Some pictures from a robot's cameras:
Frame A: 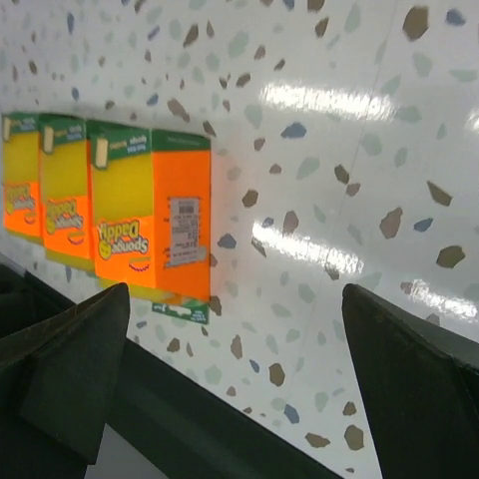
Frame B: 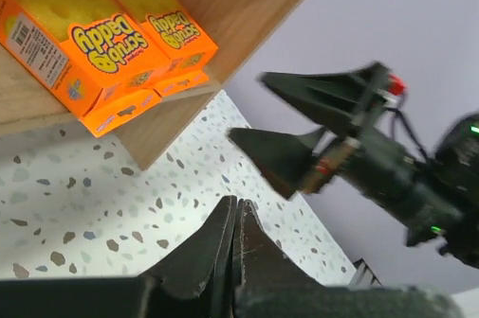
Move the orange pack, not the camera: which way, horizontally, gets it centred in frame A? Right
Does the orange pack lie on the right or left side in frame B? Left
